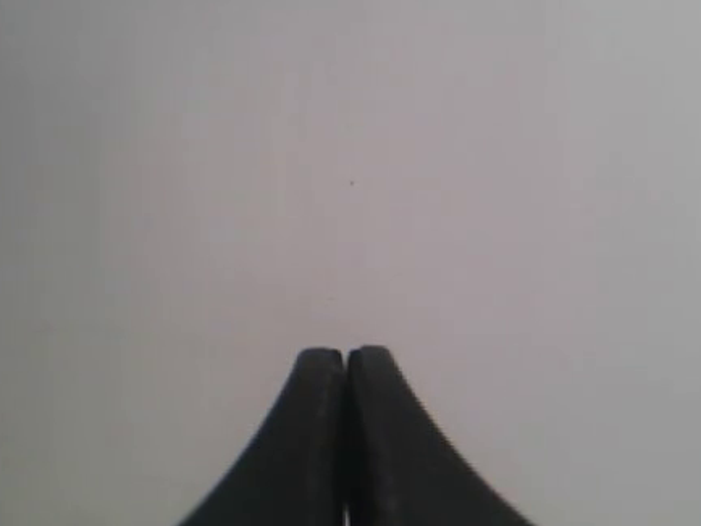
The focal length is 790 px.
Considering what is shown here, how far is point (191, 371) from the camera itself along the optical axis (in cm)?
77.0

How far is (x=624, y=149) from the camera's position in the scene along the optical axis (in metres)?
0.677

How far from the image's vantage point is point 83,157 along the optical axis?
74.5 centimetres

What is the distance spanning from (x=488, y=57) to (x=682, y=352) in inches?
11.87

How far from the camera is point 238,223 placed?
73.8 cm

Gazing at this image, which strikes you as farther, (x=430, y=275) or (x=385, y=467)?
(x=430, y=275)

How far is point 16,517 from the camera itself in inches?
32.43

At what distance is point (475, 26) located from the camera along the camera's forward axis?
67.7 centimetres

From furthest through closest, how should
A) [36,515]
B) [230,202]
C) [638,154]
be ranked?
[36,515]
[230,202]
[638,154]

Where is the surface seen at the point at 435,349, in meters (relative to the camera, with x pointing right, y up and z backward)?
(0.076, -0.077, -0.732)

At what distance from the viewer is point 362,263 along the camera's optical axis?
728 mm

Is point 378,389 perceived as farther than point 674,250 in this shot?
No

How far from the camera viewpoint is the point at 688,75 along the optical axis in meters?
0.658

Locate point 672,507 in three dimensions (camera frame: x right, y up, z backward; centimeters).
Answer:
(27.8, -20.9, -72.4)

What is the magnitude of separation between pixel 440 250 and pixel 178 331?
0.260 m

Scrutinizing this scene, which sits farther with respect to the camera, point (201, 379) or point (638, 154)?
point (201, 379)

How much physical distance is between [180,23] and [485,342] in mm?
401

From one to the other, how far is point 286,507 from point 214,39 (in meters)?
0.681

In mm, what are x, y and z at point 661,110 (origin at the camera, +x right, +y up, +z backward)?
(260, 128, -667)

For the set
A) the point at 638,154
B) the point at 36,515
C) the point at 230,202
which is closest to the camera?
the point at 638,154

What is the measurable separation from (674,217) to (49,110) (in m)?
0.571

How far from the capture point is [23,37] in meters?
0.730
